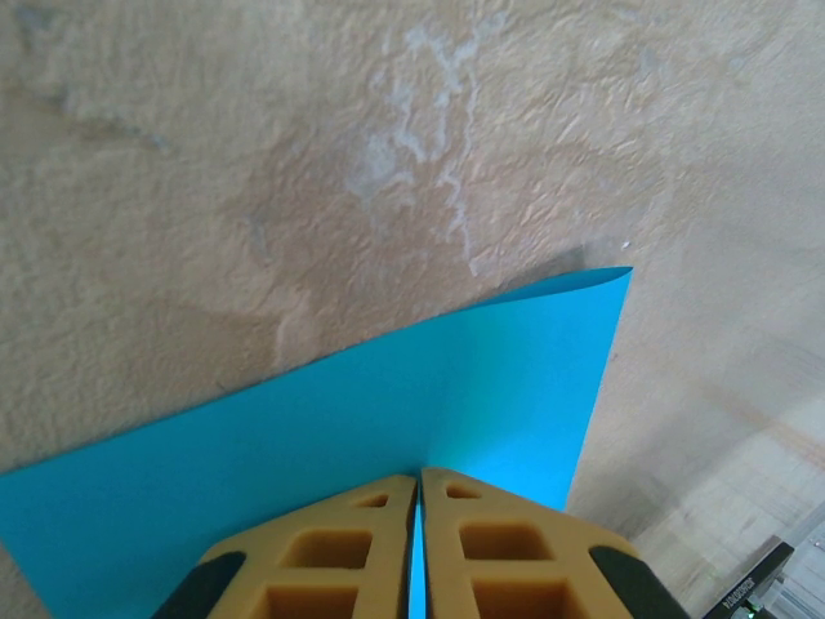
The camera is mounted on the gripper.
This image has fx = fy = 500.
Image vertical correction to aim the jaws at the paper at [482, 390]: up
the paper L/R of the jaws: right
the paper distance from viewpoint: 8.8 centimeters
